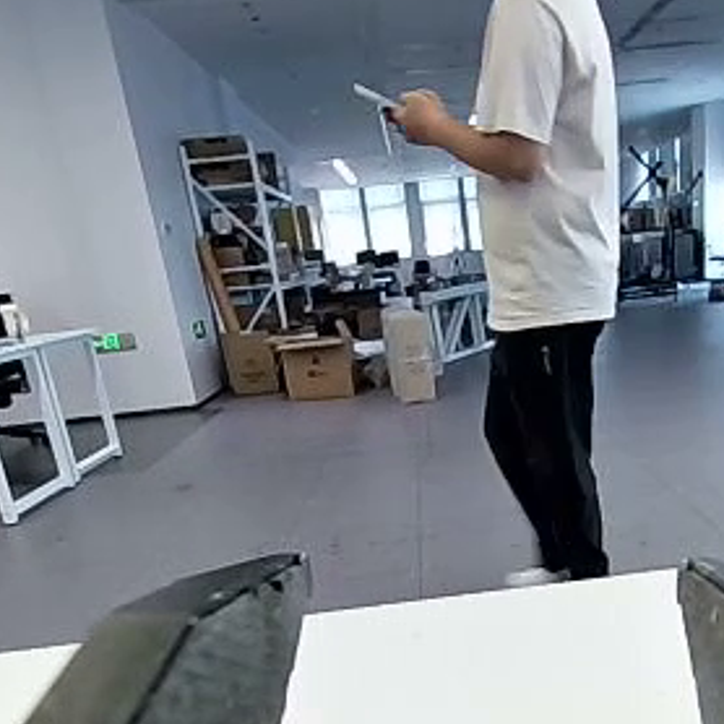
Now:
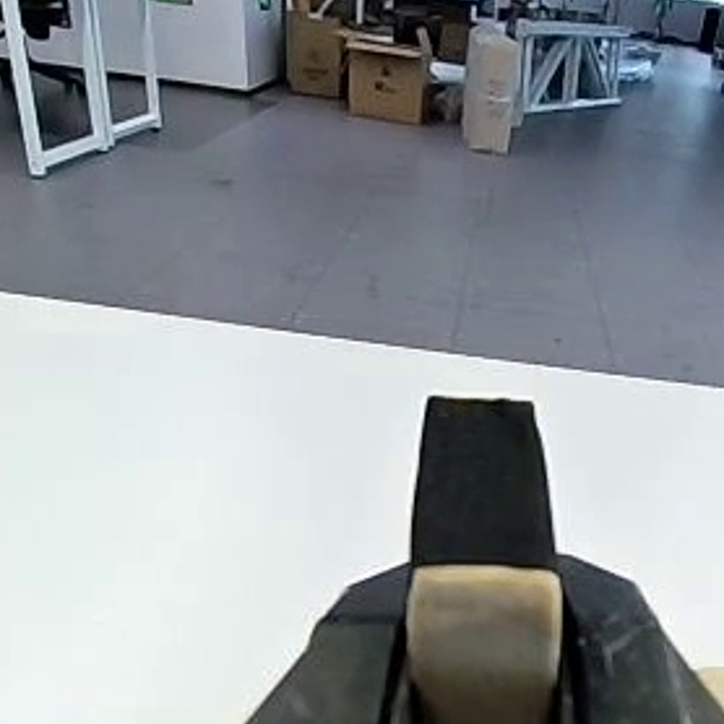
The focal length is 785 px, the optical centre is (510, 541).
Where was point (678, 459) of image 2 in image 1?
[579, 656]
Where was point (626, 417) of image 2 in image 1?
[529, 628]
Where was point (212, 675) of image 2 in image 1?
out of view
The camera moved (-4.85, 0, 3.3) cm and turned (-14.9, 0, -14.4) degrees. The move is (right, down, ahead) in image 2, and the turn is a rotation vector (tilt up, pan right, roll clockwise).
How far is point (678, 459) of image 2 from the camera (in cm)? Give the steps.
Same point in image 1: (579, 656)
Lens distortion: small
With the camera's turn undone = (579, 656) rotated by (14.9, 0, 14.4) degrees = (574, 466)
Shift in x = 574 - 678 = -104 px
Pixels from centre = 574 - 510 = 64 px
Depth = (focal length * move right - pixels from centre * move ahead) / shift = (785 * (-4.85) - 64 * 3.3) / (-104) = (-3807.25 - 211.2) / (-104) = -4018.45 / (-104) = 38.6 cm
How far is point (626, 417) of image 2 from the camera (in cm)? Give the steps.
Same point in image 1: (529, 628)
Lens distortion: small
With the camera's turn undone = (529, 628) rotated by (14.9, 0, 14.4) degrees = (532, 427)
Shift in x = 532 - 626 = -94 px
Pixels from centre = 532 - 510 = 22 px
Depth = (focal length * move right - pixels from centre * move ahead) / shift = (785 * (-4.85) - 22 * 3.3) / (-94) = (-3807.25 - 72.6) / (-94) = -3879.85 / (-94) = 41.3 cm
